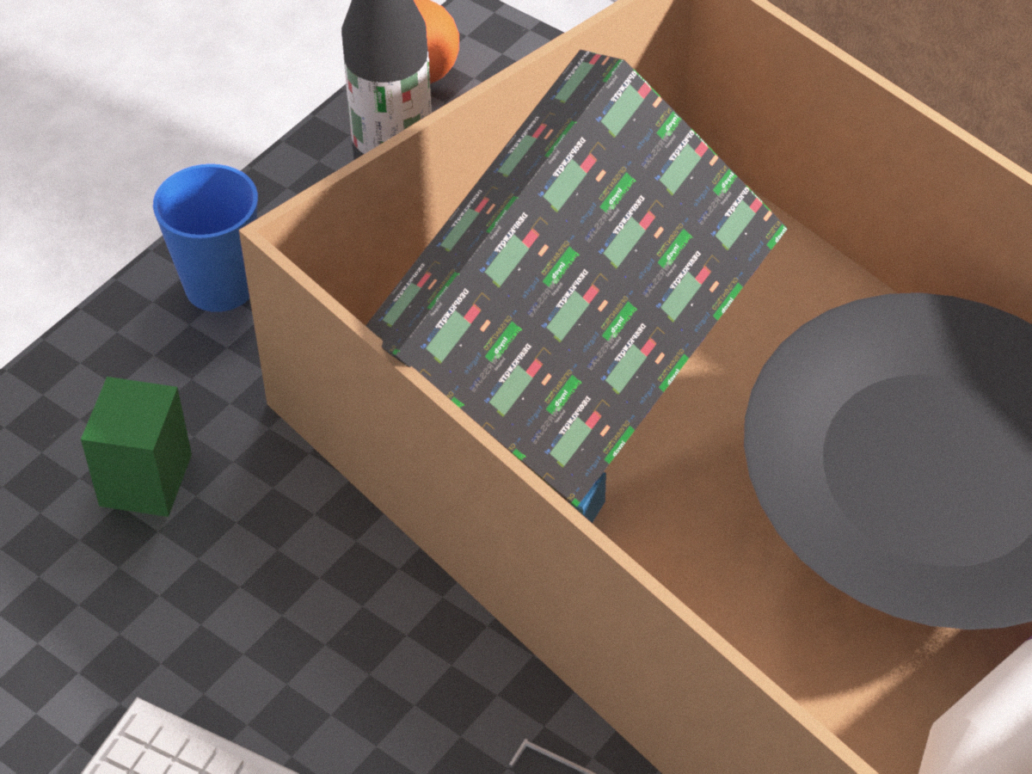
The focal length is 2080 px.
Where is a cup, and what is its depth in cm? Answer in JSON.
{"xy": [206, 212], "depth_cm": 147.4}
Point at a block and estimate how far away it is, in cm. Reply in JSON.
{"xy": [137, 446], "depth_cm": 130.9}
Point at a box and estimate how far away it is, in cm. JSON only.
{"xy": [579, 273], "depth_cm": 125.6}
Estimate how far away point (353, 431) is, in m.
1.32
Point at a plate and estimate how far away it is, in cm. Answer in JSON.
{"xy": [904, 456], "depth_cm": 129.3}
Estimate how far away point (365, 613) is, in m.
1.31
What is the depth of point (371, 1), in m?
1.42
